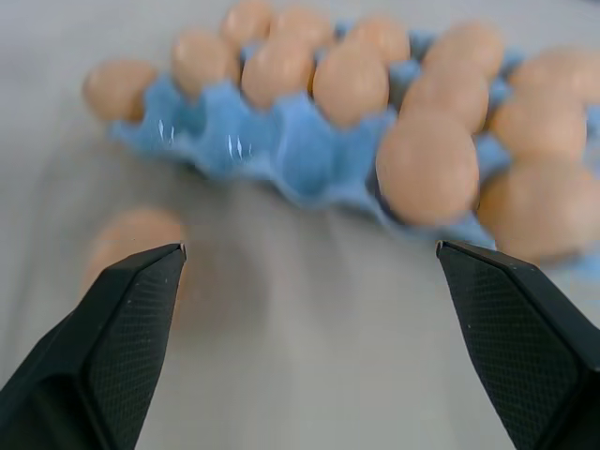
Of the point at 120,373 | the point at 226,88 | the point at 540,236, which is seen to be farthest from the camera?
the point at 226,88

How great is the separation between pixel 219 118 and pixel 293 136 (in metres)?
0.043

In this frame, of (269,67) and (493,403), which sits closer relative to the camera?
(493,403)

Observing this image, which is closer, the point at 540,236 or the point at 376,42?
the point at 540,236

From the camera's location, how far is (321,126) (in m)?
0.191

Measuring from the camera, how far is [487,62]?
0.706ft

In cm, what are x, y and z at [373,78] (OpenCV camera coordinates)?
(4.1, -7.5, 19.3)

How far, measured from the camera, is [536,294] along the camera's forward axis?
66 mm

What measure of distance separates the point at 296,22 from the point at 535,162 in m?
0.157

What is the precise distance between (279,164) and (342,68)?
0.205ft

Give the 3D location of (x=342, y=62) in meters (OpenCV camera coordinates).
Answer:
(0.025, -0.084, 0.193)

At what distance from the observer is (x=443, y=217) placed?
15.1 cm

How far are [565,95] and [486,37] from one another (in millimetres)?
64

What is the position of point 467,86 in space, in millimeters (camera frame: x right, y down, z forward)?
(85, -66, 180)

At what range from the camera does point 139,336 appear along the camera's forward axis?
71mm

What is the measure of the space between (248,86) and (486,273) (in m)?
0.170

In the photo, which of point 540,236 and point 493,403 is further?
point 540,236

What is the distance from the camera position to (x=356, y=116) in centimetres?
19.2

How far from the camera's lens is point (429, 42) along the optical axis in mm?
232

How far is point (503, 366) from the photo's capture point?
0.072 meters

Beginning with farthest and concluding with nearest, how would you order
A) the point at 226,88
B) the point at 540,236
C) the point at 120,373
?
the point at 226,88 → the point at 540,236 → the point at 120,373

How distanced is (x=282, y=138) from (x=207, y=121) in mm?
45

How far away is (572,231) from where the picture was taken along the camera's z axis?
0.456ft
